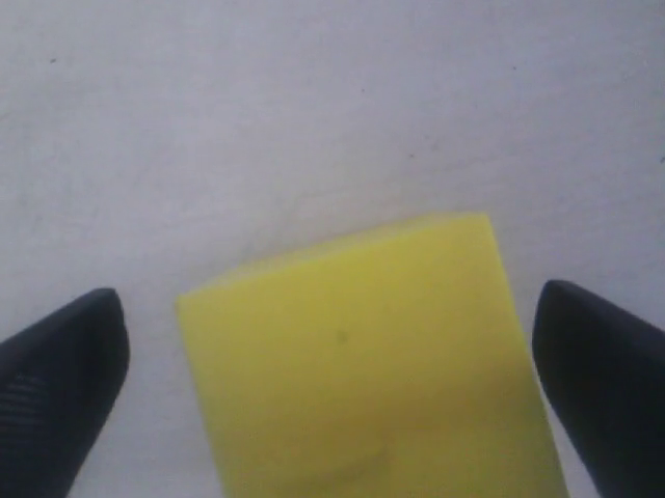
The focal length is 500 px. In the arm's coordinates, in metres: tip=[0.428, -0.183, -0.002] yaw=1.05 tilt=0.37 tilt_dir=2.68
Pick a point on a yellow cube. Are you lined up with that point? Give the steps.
Yellow cube: at (361, 365)
Going straight down, the gripper lands at: (324, 343)
Offset right in the picture ≈ 0.007 m
Offset up in the picture ≈ 0.003 m
Picture right, in the arm's axes = (cos(yaw), sin(yaw)) = (cos(1.05), sin(1.05)) = (0.498, 0.867)
Picture up, in the arm's axes = (-sin(yaw), cos(yaw)) = (-0.867, 0.498)
Move = offset right · picture right + offset up · picture up = 0.007 · (0.498, 0.867) + 0.003 · (-0.867, 0.498) = (0.001, 0.008) m
New position = tip + move = (0.428, -0.183) + (0.001, 0.008) = (0.429, -0.175) m
Length of the move = √(0.001² + 0.008²) = 0.008 m
Lined up (within 0.02 m)? 0.008 < 0.02, so yes
